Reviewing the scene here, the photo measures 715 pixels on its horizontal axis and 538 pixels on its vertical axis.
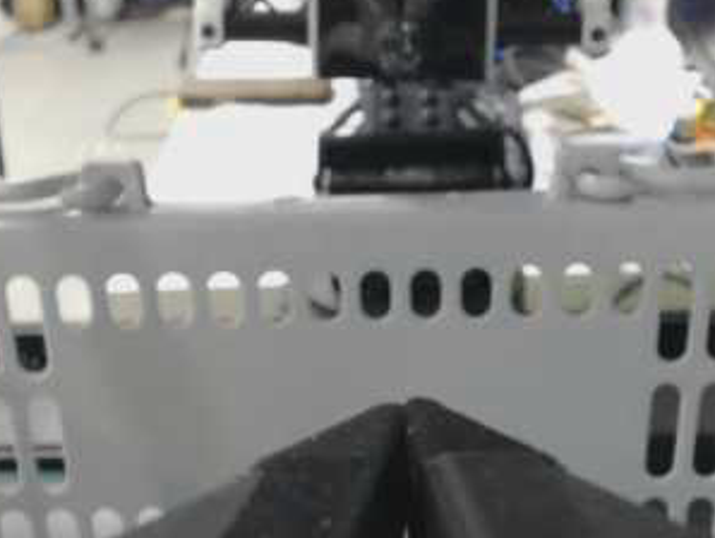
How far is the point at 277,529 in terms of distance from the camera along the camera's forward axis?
4.39 inches

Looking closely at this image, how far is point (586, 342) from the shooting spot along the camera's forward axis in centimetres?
41.1

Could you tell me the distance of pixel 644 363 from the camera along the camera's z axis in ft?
1.359

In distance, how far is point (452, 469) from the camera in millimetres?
129

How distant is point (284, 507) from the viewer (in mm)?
117

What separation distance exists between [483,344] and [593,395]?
0.112 ft

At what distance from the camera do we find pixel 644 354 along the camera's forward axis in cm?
41.3

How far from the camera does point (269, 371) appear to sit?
413 mm

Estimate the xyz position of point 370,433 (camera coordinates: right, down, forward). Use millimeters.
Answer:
(1, 16, 152)

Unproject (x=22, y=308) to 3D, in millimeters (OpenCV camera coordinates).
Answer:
(-90, 11, 423)

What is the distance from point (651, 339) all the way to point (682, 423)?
28 millimetres

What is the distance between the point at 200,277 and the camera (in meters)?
0.400

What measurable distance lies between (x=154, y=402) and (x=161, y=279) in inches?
1.29

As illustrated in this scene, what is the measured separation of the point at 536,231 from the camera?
39.6cm

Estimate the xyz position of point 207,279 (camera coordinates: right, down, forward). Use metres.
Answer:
(-0.038, 0.003, 0.401)
